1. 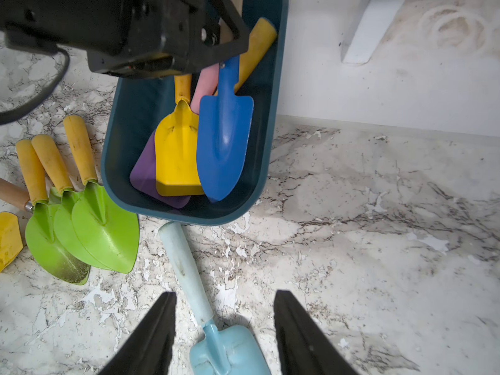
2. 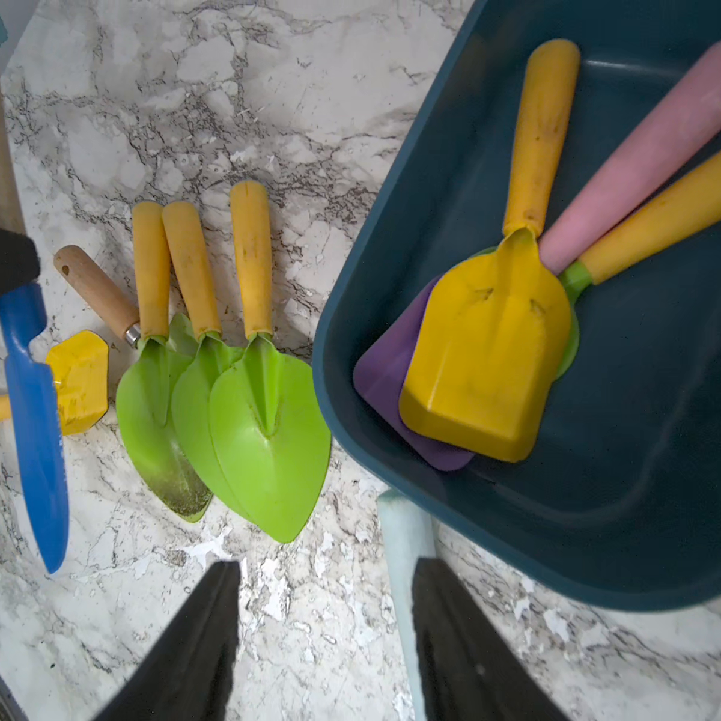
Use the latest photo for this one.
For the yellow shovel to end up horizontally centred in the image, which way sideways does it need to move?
left
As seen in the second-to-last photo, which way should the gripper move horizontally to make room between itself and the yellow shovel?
right
